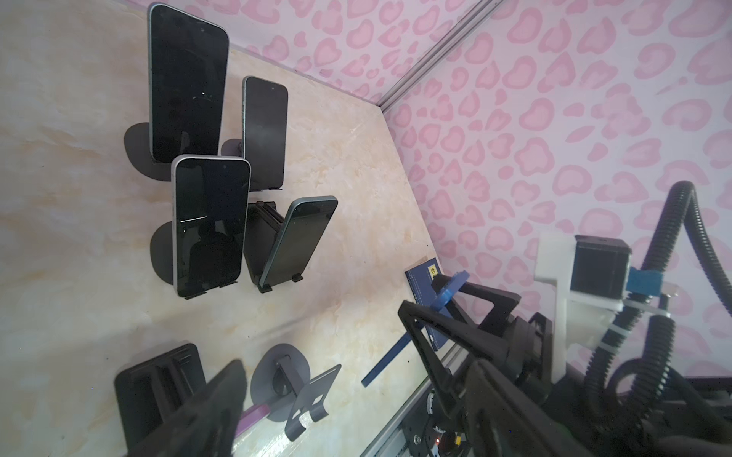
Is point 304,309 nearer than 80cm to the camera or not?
yep
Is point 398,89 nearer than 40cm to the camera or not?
nope
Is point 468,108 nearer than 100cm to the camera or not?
yep
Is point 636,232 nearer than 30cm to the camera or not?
nope
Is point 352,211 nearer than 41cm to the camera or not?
nope
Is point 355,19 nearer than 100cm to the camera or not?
yep
